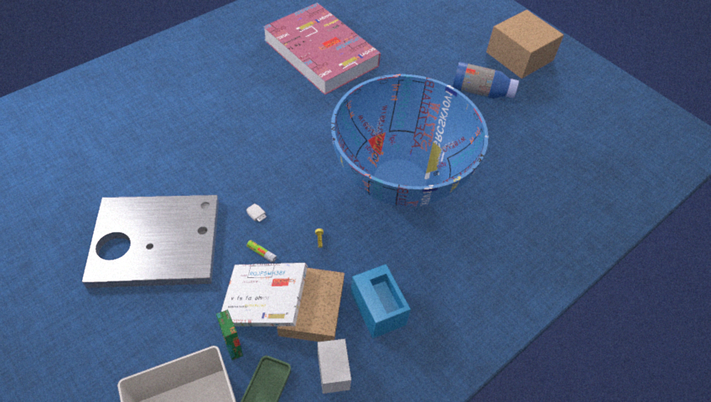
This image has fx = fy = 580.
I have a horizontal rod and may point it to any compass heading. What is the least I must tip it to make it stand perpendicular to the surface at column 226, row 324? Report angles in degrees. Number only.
90
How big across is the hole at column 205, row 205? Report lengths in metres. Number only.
0.012
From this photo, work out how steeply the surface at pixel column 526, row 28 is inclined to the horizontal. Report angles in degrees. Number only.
0
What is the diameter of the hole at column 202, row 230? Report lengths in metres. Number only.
0.013
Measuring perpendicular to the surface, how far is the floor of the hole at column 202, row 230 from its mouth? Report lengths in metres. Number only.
0.011
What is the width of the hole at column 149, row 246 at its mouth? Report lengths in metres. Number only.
0.010
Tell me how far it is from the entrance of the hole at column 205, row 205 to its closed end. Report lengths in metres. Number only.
0.004
